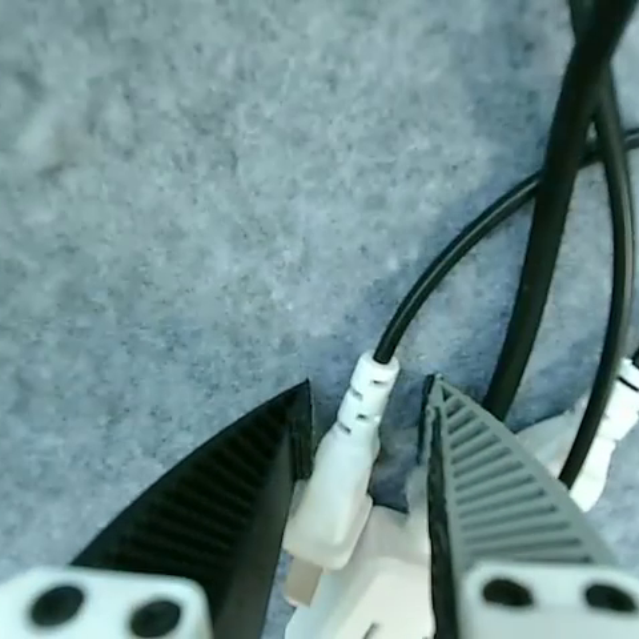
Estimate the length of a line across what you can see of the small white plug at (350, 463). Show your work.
Physical size ≈ 4.1 cm
Edges: (310, 563), (393, 358)
Size in the image = √((393 − 310)² + (563 − 358)²) = 221 px
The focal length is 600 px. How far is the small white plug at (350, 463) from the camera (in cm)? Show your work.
Distance from the camera = focal length × physical size ÷ size in the image = 600 × 4.1 ÷ 221 = 11.1 cm
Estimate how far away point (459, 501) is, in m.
0.092
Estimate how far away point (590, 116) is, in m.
0.091
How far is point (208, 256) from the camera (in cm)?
10.8
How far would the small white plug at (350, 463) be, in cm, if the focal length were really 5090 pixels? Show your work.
Distance from the camera = focal length × physical size ÷ size in the image = 5090 × 4.1 ÷ 221 = 94.4 cm
